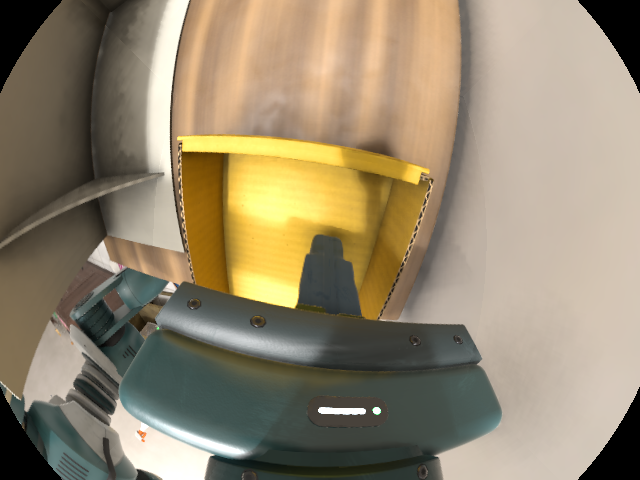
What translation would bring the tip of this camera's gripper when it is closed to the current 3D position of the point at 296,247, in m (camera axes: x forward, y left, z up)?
(0.024, 0.023, -0.001)

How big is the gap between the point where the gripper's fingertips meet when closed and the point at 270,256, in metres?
0.057

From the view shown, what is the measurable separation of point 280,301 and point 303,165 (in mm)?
134

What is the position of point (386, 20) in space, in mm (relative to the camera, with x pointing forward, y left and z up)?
(89, -48, 160)

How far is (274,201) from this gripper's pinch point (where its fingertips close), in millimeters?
53

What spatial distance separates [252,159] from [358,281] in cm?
13.6

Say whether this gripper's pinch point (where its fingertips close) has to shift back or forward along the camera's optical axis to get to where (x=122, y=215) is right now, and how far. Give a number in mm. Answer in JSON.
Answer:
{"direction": "forward", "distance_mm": 29}

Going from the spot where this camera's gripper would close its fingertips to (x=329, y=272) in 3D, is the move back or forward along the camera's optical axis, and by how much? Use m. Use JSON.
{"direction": "back", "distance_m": 0.044}

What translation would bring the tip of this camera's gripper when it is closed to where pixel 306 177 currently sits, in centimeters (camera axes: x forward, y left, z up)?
(-0.3, 1.4, 5.1)

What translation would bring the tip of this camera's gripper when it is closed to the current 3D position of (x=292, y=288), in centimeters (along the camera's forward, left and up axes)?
(4.5, 3.0, -4.1)

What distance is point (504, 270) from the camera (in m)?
0.084

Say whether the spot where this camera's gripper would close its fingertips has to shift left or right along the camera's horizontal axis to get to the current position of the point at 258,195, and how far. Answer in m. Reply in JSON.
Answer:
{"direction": "left", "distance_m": 0.052}

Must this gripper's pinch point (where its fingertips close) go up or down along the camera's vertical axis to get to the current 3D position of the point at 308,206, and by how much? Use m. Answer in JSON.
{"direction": "up", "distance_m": 0.031}

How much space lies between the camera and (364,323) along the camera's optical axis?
6.4 centimetres

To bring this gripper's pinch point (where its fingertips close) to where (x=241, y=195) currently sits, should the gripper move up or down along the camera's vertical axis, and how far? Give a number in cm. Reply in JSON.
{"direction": "up", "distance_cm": 4.1}

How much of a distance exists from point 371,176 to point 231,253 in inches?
5.49

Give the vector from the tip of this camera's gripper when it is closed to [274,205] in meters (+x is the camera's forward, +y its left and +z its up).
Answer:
(0.009, 0.039, 0.032)

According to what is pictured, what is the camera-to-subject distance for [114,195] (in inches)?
6.70

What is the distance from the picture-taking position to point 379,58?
106 millimetres

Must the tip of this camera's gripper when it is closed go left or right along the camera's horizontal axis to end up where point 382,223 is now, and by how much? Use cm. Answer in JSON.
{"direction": "right", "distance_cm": 4.4}
